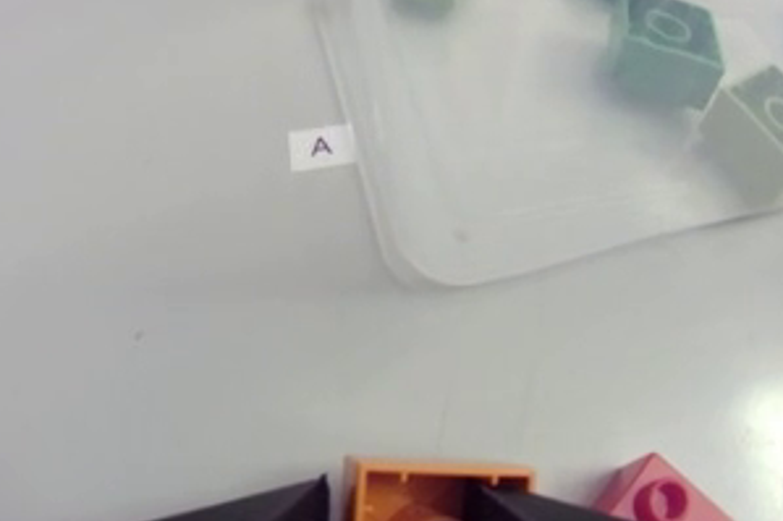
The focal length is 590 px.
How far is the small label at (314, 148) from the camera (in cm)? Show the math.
Physical size: about 1.8 cm
Edge pixels: (290, 152), (352, 144)
Apparent size = sqrt((352 - 290)^2 + (152 - 144)^2) = 63 px
Distance = focal length * physical size / apparent size = 590 * 1.8 / 63 = 16.9 cm
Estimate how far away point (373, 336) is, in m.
0.138
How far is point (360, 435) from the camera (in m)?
0.130
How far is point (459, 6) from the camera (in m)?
0.182
